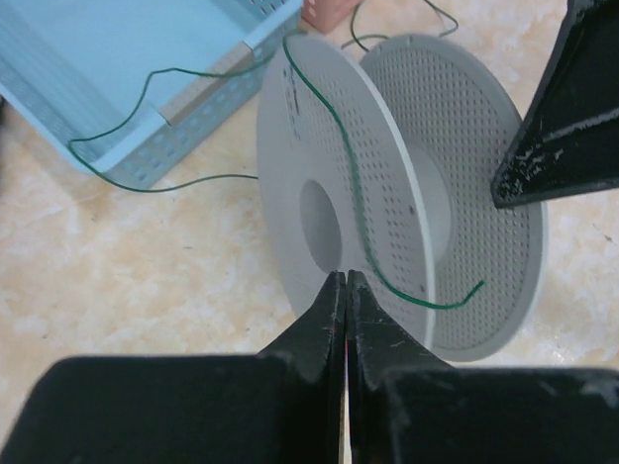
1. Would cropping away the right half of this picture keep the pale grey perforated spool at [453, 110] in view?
no
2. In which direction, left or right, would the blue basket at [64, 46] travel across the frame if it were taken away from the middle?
left
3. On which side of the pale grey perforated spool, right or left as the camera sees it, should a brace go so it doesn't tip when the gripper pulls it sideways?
left
